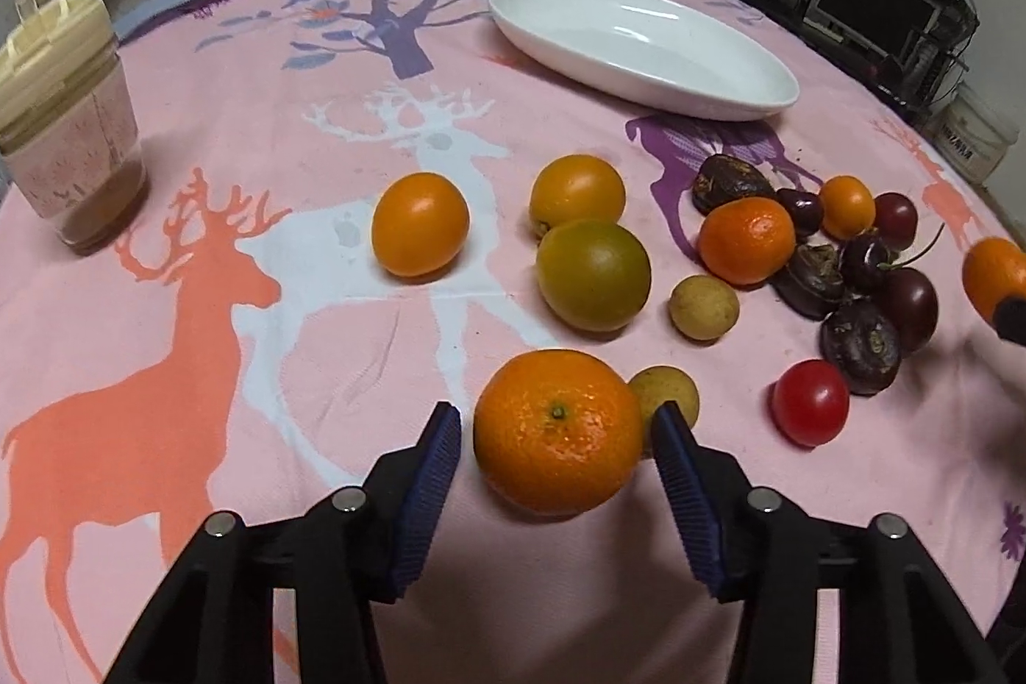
1. If someone looked at this image through the back of the sheet, on which side of the red tomato seen at x=810, y=412 would they see the large orange seen at x=557, y=432, left or right?
Right
2. If the large orange seen at x=557, y=432 is going to bump into the red tomato seen at x=810, y=412 by moving sideways, it has to move which way in the picture, right or left?
Right
